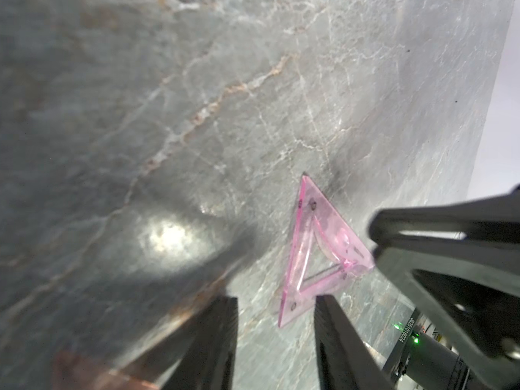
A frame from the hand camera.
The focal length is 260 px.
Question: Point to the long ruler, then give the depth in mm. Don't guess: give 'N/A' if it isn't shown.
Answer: N/A

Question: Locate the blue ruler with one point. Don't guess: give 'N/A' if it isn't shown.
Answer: N/A

